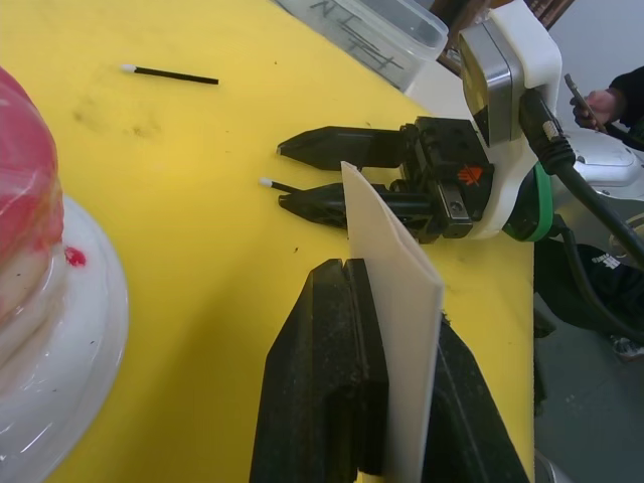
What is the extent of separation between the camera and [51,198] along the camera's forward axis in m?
0.088

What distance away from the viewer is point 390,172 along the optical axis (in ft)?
0.835

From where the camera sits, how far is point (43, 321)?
0.101m

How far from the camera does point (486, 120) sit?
0.530 feet

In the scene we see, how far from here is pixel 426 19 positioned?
441 mm

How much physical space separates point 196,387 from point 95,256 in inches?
2.15

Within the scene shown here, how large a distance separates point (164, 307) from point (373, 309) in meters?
0.098

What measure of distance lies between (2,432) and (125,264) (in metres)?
0.064

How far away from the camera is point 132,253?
0.149 metres

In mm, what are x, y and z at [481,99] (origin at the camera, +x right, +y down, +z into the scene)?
(63, -57, 158)

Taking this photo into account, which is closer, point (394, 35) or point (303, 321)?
point (303, 321)

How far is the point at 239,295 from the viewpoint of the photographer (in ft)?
0.523

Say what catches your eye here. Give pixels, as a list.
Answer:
- white matchbox (392,262)

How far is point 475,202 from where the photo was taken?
204 millimetres

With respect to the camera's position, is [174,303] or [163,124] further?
[163,124]

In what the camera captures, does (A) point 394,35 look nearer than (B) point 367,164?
No

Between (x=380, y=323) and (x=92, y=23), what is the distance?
253 mm

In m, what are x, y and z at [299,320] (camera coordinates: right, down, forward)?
(-0.004, 0.014, 0.070)
